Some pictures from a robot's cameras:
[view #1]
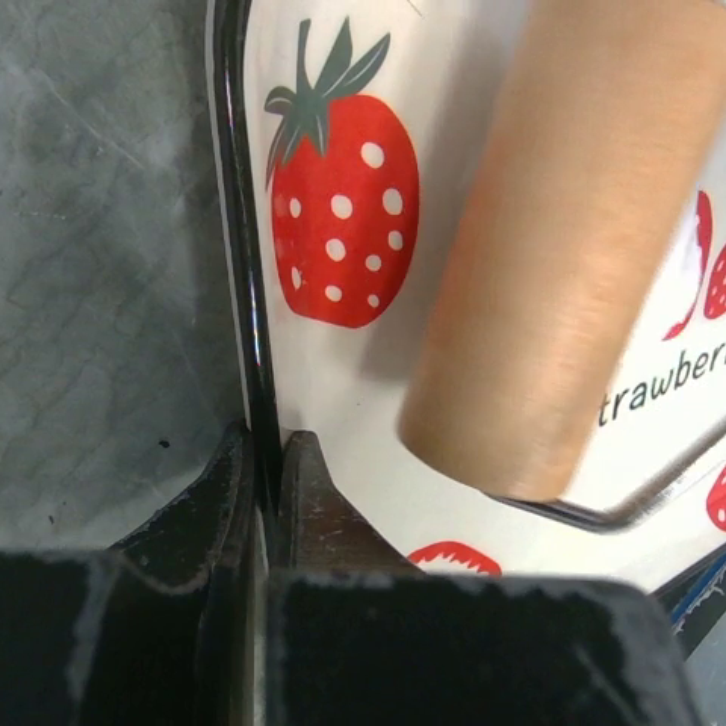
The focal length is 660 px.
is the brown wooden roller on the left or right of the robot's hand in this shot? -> right
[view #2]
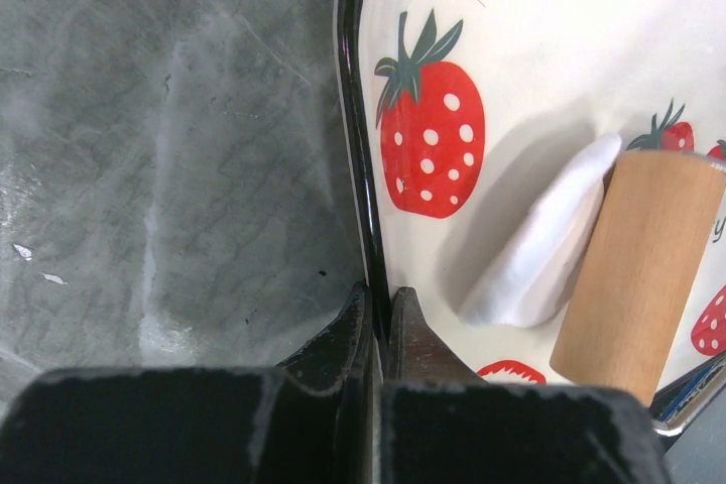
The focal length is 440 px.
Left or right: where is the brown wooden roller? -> right
